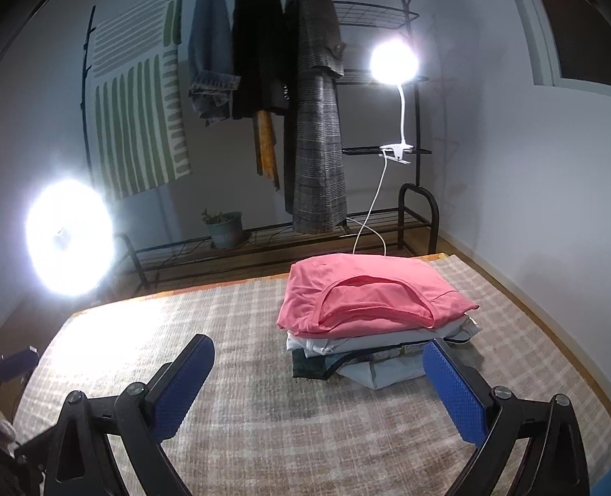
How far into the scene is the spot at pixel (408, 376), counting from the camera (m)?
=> 0.287 metres
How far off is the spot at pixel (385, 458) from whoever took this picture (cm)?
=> 19.5 centimetres
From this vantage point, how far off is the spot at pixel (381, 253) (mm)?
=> 1221 millimetres
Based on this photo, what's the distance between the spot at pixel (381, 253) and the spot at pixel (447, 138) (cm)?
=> 78.2 centimetres
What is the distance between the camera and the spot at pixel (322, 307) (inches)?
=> 13.2 inches
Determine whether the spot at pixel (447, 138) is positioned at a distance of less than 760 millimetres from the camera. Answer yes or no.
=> No
